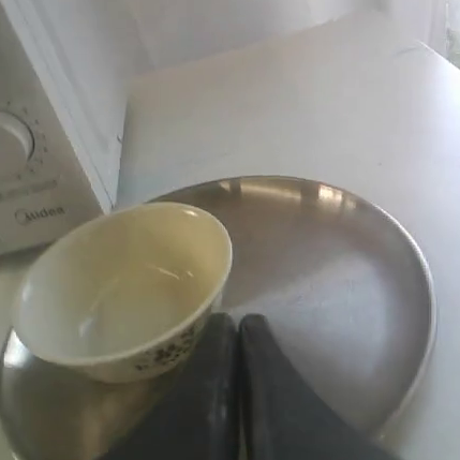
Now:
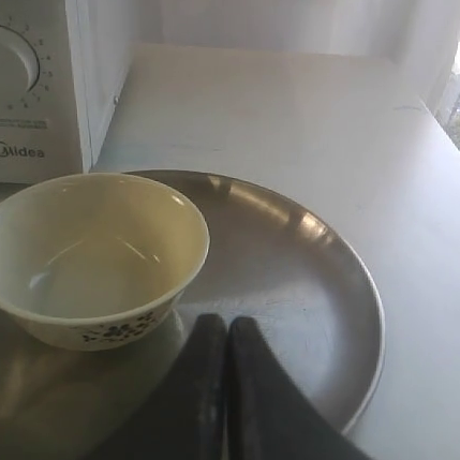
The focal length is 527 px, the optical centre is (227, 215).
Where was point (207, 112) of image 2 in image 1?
[208, 120]
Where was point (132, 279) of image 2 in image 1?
[173, 300]
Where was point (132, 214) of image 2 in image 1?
[156, 240]
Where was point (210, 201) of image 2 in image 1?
[226, 204]
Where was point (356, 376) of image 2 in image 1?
[411, 332]
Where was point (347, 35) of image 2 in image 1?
[327, 1]
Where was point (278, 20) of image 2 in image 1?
[254, 11]
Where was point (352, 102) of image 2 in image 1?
[346, 65]
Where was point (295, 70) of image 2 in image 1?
[283, 52]
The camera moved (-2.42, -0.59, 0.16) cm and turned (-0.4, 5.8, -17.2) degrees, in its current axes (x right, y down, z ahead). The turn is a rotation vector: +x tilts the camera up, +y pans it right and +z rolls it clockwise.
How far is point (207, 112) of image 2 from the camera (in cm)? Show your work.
In image 1: (208, 120)
Lens distortion: small
With the camera's turn undone = (208, 120) rotated by (0.4, -5.8, 17.2) degrees = (185, 106)
Disparity in x = 185 − 207 = -22 px
Pixels from centre = 185 − 227 = -42 px
Depth = (focal length × move right − pixels from centre × move ahead) ÷ disparity = (527 × (-2.42) − (-42) × 0.16) ÷ (-22) = (-1275.34 − (-6.72)) ÷ (-22) = -1268.62 ÷ (-22) = 57.7 cm
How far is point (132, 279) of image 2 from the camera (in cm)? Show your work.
In image 1: (173, 300)
Lens distortion: small
With the camera's turn undone = (173, 300) rotated by (0.4, -5.8, 17.2) degrees = (96, 270)
Disparity in x = 96 − 132 = -36 px
Pixels from centre = 96 − 227 = -131 px
Depth = (focal length × move right − pixels from centre × move ahead) ÷ disparity = (527 × (-2.42) − (-131) × 0.16) ÷ (-36) = (-1275.34 − (-20.96)) ÷ (-36) = -1254.38 ÷ (-36) = 34.8 cm
